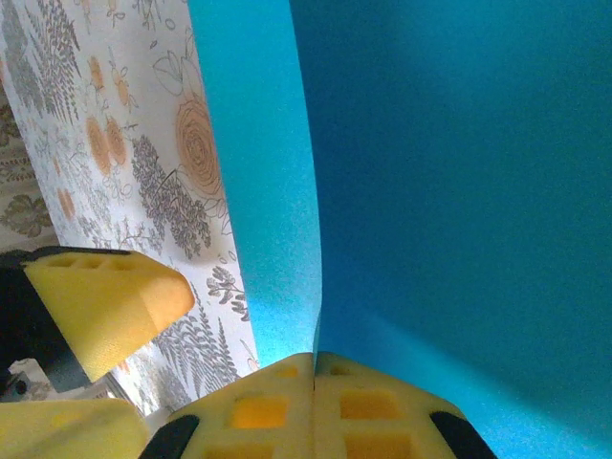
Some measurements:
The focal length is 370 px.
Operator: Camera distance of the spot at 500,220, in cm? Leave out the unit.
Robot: 7.4
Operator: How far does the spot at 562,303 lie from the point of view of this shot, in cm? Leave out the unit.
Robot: 7.1
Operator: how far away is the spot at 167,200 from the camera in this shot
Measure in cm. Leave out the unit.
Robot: 19.5
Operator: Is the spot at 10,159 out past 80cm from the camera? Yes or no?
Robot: No
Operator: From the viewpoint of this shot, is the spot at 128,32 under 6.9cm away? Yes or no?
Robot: No
